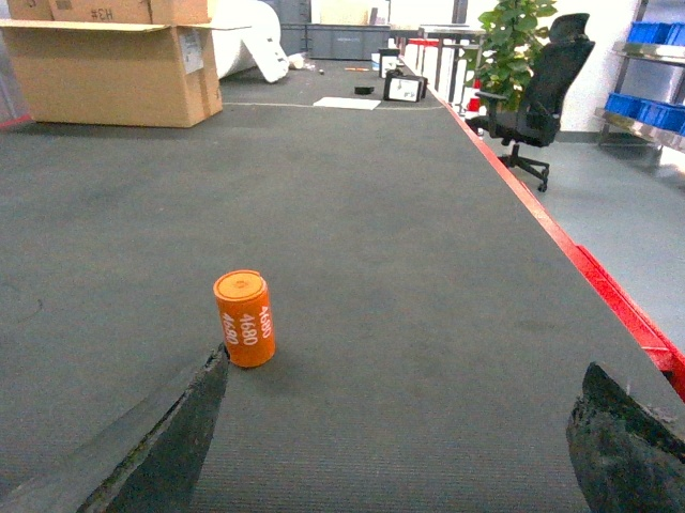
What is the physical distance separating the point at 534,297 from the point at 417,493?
294mm

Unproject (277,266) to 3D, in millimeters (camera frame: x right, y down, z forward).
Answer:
(-93, 0, 558)

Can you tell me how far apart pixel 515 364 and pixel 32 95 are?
1359 millimetres

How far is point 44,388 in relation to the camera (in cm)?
37.4

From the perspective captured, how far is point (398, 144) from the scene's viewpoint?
1.073 meters

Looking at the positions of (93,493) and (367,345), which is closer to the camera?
(93,493)

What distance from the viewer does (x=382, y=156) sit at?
3.231 ft

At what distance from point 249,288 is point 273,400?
3.89 inches

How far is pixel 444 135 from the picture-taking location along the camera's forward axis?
3.818ft

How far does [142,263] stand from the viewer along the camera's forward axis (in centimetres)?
55.6

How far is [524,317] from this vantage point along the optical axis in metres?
0.477

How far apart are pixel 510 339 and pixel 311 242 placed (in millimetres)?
302

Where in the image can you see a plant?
(512,42)

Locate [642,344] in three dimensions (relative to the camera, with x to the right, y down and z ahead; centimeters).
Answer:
(30.8, 8.2, 44.7)

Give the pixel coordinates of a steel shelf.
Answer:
(642, 128)

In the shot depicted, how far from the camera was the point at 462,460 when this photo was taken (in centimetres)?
33.0

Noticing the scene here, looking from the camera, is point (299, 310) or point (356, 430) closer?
point (356, 430)

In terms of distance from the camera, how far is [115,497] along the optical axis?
0.063m

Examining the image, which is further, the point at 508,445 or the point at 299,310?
the point at 299,310

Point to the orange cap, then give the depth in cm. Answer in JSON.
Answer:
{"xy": [245, 317], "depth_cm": 36.6}

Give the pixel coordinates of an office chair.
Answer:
(546, 92)
